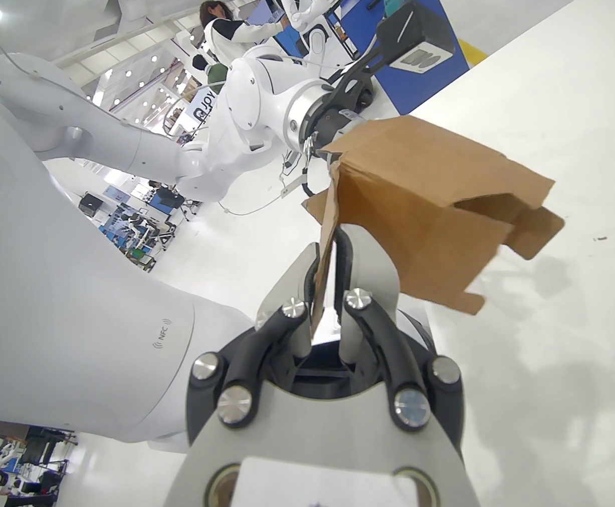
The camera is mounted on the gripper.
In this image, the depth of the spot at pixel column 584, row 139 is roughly 27.0 cm.
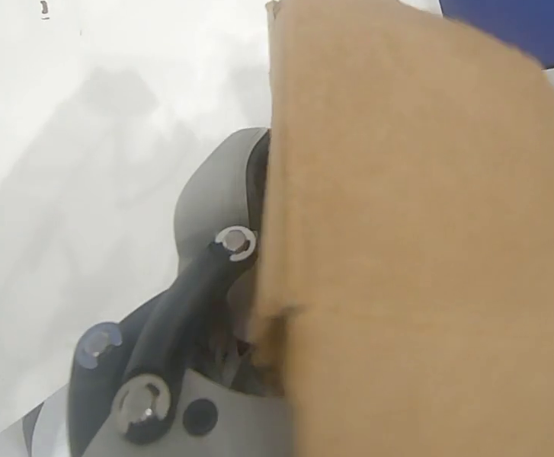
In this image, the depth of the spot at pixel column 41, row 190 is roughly 21.6 cm.
